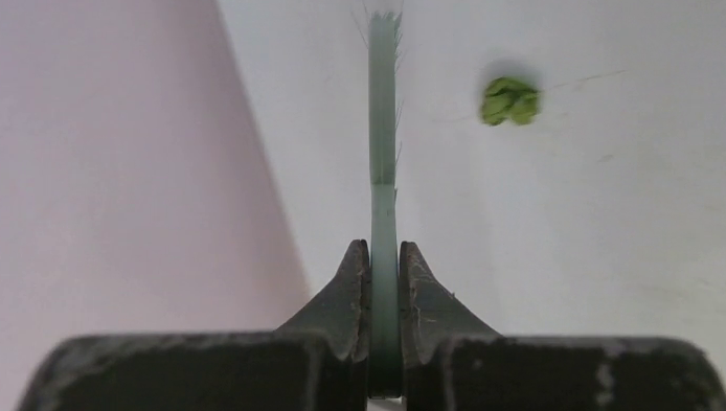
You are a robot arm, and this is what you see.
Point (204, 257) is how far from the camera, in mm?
From where the picture was taken, point (204, 257) is about 567 mm away.
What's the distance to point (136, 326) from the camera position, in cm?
Point (136, 326) lies at roughly 51 cm from the camera.
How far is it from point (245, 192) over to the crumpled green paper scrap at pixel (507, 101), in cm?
The actual distance between point (245, 192) and the crumpled green paper scrap at pixel (507, 101) is close to 40 cm.
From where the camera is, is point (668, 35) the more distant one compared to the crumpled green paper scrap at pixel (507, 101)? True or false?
False
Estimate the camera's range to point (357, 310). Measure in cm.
Point (357, 310) appears at a camera distance of 9 cm.
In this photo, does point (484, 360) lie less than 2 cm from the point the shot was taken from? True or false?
False
